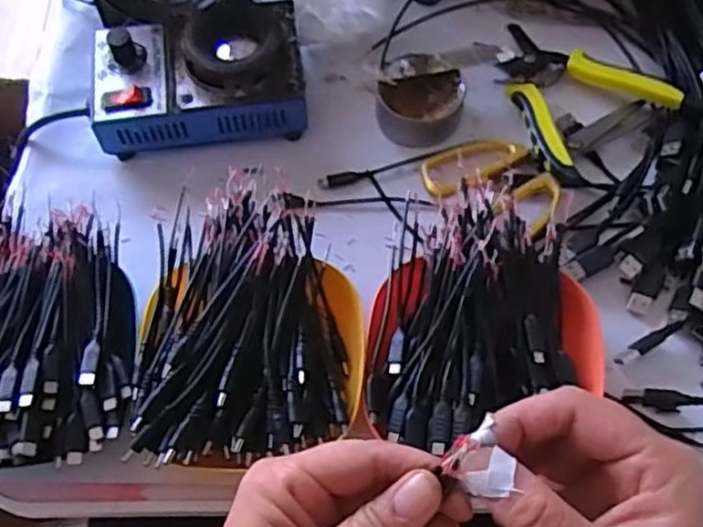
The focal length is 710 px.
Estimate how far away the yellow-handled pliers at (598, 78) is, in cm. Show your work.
Opposite edges: (507, 28), (683, 96)
Real size across the line of sight ≈ 13.8 cm
Apparent size = sqrt((683 - 507)^2 + (96 - 28)^2) = 189 px
Depth = focal length * real size / apparent size = 710 * 13.8 / 189 = 51.8 cm
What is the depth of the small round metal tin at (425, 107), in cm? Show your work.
Opposite edges: (420, 54), (420, 148)
Real size across the line of sight ≈ 6.8 cm
Apparent size = 148 - 54 = 94 px
Depth = focal length * real size / apparent size = 710 * 6.8 / 94 = 51.4 cm
